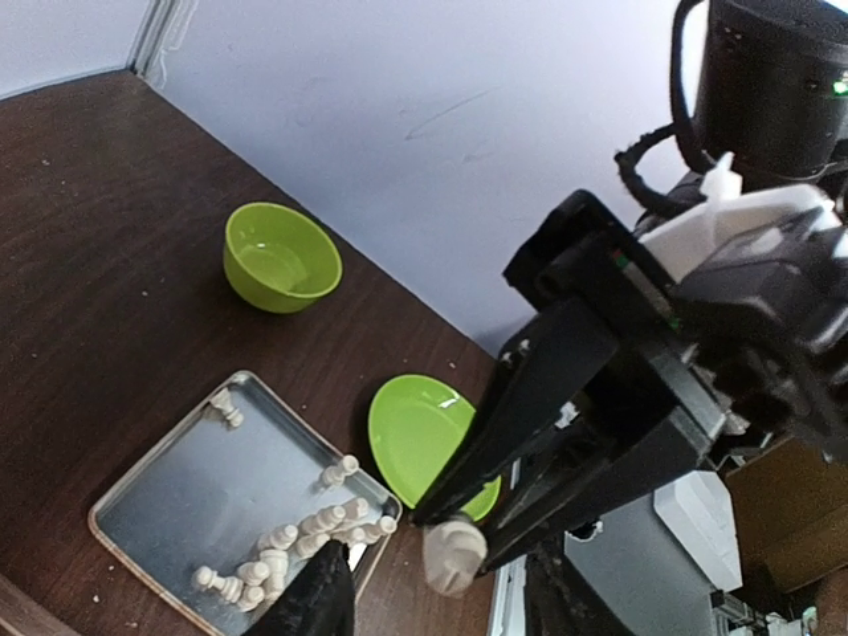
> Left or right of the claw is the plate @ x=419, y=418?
left
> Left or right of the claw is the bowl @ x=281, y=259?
left
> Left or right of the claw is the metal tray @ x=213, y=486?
left
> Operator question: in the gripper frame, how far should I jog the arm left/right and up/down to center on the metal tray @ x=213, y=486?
left by 150 mm, then down by 114 mm
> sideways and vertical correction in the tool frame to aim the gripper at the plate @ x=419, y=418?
left by 20 mm, then down by 160 mm
